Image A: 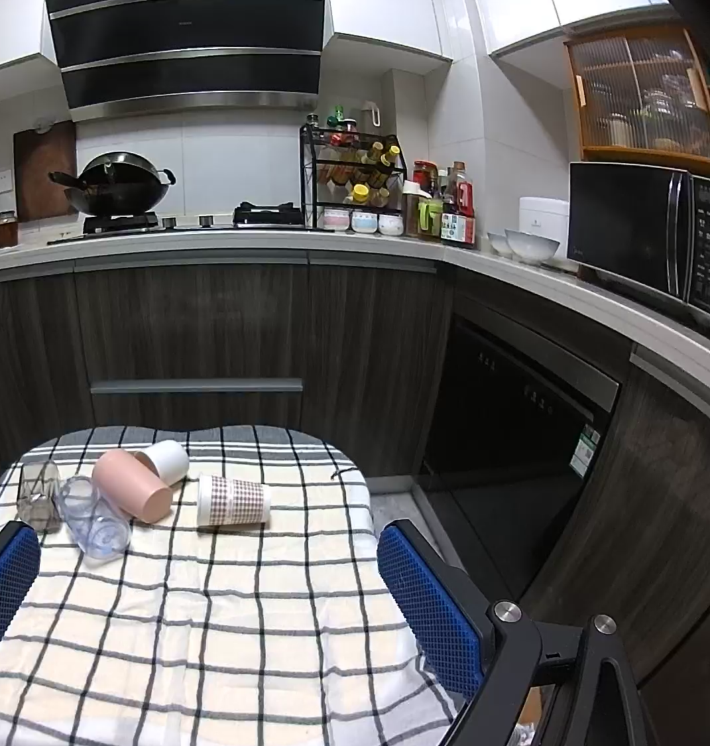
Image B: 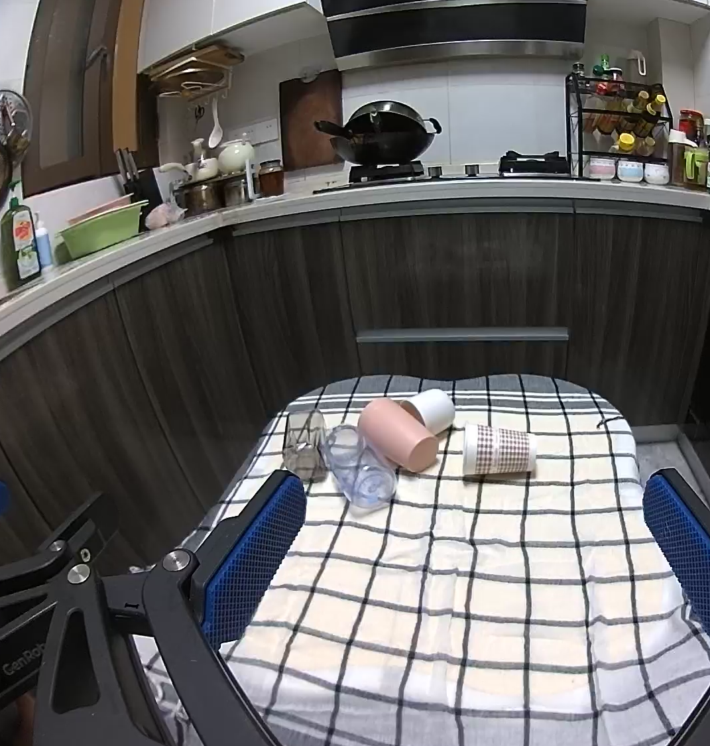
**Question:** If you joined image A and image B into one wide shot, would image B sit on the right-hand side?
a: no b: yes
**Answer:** a: no

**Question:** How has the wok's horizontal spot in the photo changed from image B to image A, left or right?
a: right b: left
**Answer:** b: left

